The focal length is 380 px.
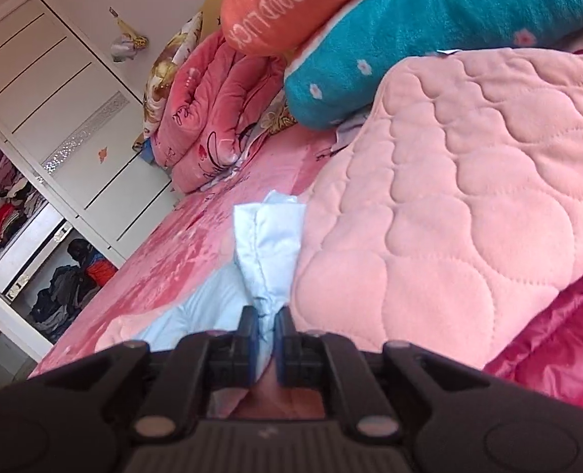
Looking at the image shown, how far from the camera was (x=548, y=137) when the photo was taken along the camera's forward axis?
149mm

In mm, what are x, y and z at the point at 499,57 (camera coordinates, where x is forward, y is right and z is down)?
(214, 147, -123)

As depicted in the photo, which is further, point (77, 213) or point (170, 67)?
point (77, 213)

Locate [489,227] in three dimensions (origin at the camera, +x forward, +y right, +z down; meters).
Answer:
(0.144, 0.083, -0.003)

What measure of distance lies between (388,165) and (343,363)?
0.611 ft

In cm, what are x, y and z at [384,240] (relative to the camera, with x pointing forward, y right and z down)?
(17.9, 4.5, 0.2)

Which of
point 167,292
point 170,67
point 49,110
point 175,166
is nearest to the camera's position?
point 167,292

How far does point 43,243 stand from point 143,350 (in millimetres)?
2422

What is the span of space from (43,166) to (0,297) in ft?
2.827

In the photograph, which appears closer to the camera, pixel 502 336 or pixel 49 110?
pixel 502 336

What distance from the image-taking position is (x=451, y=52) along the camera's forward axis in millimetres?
270

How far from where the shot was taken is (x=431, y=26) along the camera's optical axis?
335mm

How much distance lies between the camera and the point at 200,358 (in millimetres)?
81

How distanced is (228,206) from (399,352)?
2.407 ft

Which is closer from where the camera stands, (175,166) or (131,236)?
(175,166)

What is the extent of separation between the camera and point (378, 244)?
0.180 meters

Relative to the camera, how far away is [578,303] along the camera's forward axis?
0.432 ft

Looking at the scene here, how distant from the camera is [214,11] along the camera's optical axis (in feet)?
3.888

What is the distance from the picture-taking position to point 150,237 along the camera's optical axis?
4.493ft

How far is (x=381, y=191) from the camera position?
21.9cm

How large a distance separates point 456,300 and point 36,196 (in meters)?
2.484

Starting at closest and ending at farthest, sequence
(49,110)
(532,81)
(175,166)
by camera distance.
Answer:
(532,81) < (175,166) < (49,110)

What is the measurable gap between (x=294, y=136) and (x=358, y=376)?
2.672ft
